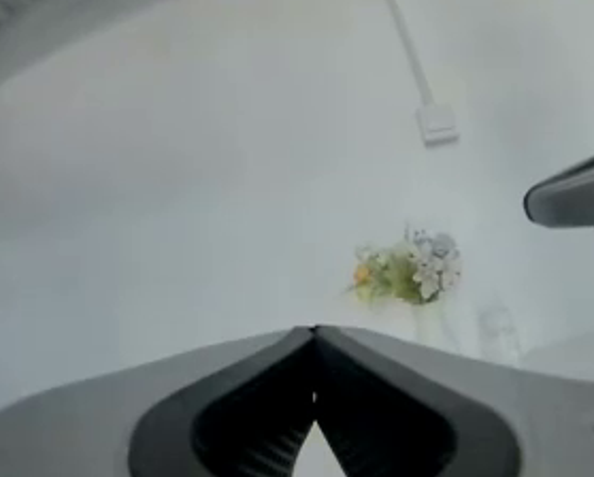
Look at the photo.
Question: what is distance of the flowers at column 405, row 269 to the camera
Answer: approximately 553 millimeters

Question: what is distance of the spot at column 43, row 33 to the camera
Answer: approximately 1170 millimeters

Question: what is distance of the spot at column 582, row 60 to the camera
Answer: approximately 626 millimeters

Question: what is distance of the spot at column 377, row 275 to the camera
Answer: approximately 591 millimeters

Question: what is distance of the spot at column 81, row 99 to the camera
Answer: approximately 1035 millimeters

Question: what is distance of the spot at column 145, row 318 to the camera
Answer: approximately 895 millimeters

